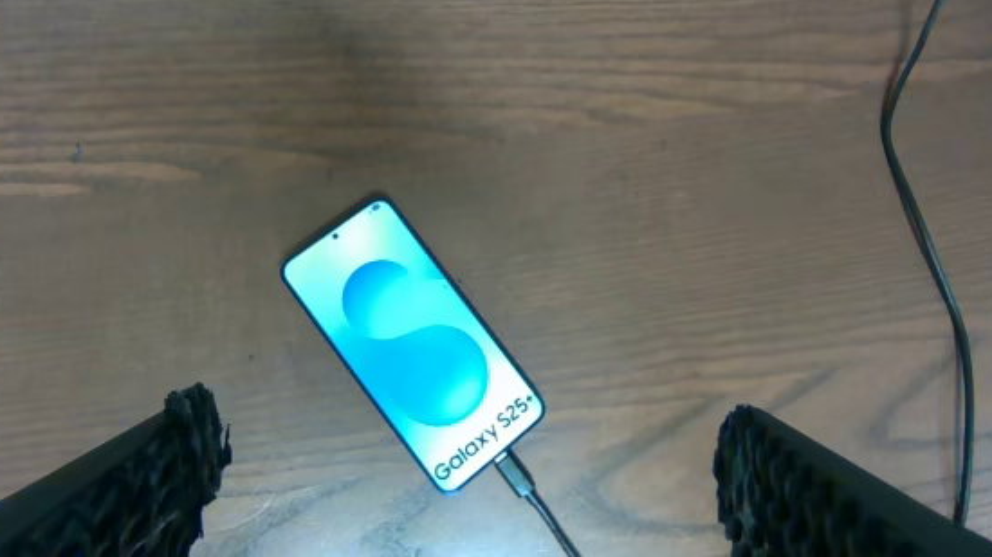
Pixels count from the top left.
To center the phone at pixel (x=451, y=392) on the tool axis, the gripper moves 1 cm left and 15 cm down.
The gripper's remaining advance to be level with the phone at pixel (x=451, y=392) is 18 cm.
